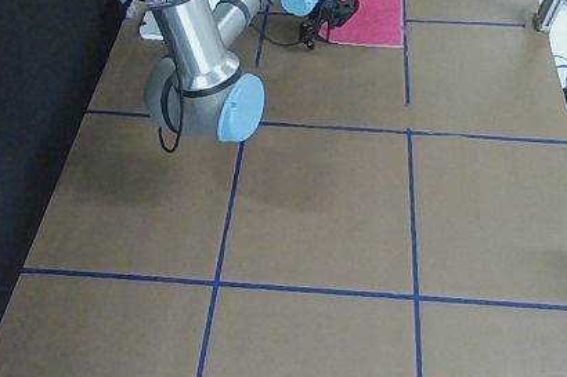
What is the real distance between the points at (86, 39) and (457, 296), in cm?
120.2
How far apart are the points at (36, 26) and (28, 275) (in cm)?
55.6
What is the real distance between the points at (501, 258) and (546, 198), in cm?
19.1
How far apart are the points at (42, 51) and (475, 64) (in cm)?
109.2
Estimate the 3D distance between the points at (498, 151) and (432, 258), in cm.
33.0
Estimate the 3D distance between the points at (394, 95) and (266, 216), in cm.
46.2
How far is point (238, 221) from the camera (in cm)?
110.0
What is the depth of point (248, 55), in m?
1.37
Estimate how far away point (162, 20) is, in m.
0.74
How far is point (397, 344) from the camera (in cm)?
95.4
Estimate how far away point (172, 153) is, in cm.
119.8
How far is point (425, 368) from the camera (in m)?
0.93
